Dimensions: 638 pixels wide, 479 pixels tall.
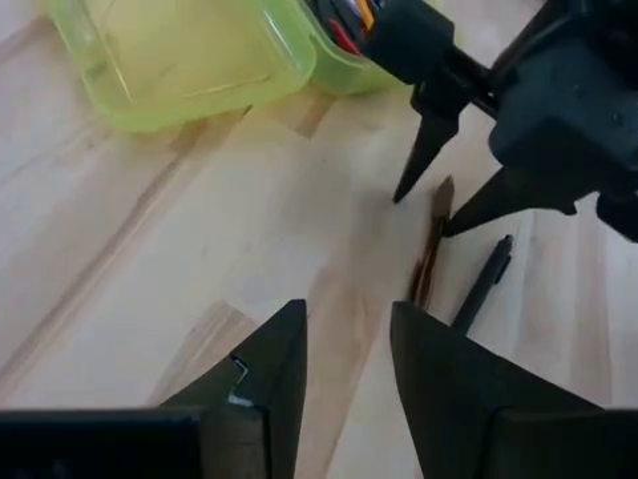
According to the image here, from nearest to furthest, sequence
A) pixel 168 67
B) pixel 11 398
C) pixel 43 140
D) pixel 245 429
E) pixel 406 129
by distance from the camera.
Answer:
pixel 245 429 < pixel 11 398 < pixel 43 140 < pixel 168 67 < pixel 406 129

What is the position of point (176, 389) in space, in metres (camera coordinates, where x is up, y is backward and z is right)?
(-0.067, -0.190, -0.064)

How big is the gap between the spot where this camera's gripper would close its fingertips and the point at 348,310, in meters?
0.13

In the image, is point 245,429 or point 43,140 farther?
point 43,140

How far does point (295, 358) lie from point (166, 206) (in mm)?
172

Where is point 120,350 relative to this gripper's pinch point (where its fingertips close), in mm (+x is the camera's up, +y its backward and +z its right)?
(-29, -79, -97)

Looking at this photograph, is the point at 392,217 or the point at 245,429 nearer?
the point at 245,429

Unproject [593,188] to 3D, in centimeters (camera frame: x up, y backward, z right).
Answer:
(2.1, -18.0, 11.4)

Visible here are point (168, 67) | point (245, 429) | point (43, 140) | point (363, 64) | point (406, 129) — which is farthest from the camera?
point (406, 129)

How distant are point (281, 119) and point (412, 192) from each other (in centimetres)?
10.3

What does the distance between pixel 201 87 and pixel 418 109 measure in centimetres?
13.8

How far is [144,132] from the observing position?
24.4cm

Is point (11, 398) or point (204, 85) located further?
point (204, 85)

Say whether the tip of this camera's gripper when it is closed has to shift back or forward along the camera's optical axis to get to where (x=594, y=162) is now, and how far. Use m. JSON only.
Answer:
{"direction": "forward", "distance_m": 0.062}

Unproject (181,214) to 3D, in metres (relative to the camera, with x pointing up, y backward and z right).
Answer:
(0.013, -0.229, -0.074)

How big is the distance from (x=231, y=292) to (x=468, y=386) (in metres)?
0.17

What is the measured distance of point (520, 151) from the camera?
0.18 meters

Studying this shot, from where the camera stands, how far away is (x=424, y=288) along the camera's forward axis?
0.27 meters

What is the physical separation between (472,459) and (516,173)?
0.720 ft

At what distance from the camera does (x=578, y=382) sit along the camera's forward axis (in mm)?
278

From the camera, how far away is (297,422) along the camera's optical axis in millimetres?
86

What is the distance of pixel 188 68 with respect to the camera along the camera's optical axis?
278 mm

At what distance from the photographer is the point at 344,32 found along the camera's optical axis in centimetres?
34.3

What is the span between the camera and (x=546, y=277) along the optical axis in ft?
1.02

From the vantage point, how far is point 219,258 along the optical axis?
0.23 m

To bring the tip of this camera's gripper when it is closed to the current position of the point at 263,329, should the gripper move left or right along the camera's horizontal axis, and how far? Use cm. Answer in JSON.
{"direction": "left", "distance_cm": 1.9}

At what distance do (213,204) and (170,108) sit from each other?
0.07 meters
